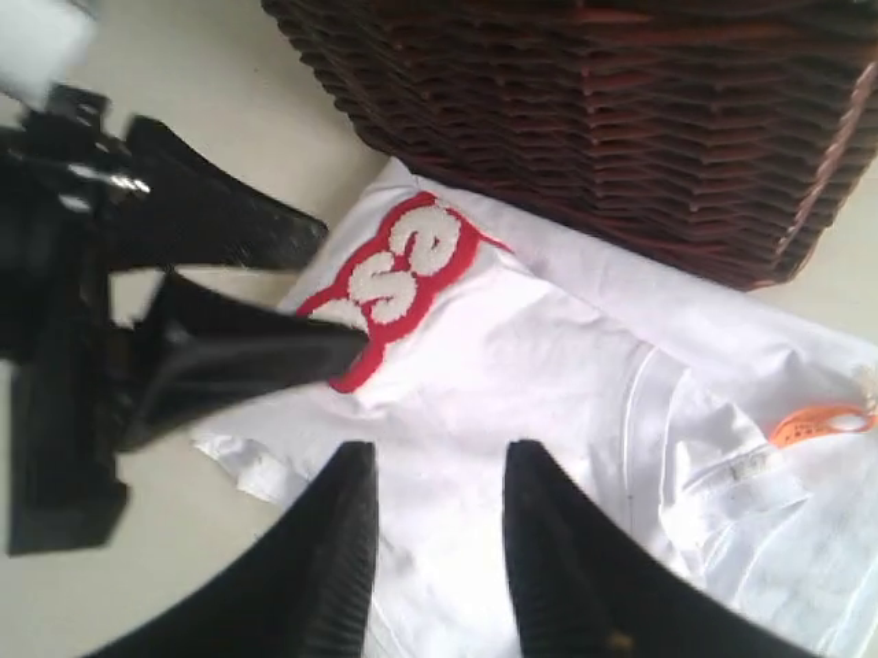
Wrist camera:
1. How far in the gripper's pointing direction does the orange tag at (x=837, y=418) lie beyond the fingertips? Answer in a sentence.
Ignoring sideways offset, the orange tag at (x=837, y=418) is ahead of the fingertips along the approach axis by 188 mm.
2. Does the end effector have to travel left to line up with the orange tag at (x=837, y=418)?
No
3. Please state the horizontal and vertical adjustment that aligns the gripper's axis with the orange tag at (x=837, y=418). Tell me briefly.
You'd move 195 mm right and 95 mm down.
